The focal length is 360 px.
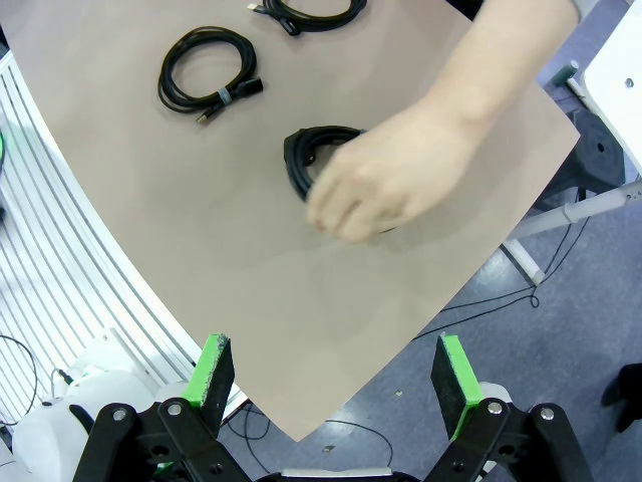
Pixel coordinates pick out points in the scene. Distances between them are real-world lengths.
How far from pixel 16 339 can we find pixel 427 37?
0.91m

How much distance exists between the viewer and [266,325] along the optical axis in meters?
0.40

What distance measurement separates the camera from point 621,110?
466 mm

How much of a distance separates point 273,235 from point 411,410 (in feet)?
3.70

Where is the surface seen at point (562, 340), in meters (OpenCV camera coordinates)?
(1.042, 0.405, 1.294)

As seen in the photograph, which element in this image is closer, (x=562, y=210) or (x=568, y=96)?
(x=562, y=210)

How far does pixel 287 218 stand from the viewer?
415 millimetres

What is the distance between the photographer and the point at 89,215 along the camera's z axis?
1.815 feet

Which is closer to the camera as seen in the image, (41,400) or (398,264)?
(398,264)

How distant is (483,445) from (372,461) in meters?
1.40

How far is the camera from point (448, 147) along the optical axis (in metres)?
0.28

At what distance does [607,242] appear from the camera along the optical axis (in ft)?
4.43

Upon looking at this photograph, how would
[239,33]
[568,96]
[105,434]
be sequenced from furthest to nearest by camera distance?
[568,96], [239,33], [105,434]

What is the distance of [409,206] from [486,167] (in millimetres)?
205

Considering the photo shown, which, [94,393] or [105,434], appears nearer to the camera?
[105,434]

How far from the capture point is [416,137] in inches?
11.10

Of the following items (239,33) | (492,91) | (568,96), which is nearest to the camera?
(492,91)

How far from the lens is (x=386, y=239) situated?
16.40 inches

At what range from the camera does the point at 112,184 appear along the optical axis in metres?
0.41

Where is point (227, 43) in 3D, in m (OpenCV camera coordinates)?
(-0.133, -0.286, 0.442)

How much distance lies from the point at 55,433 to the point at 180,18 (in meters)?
0.59

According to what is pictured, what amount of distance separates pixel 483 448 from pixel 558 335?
1598mm

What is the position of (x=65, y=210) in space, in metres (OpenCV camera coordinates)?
(-0.476, -0.069, 0.554)
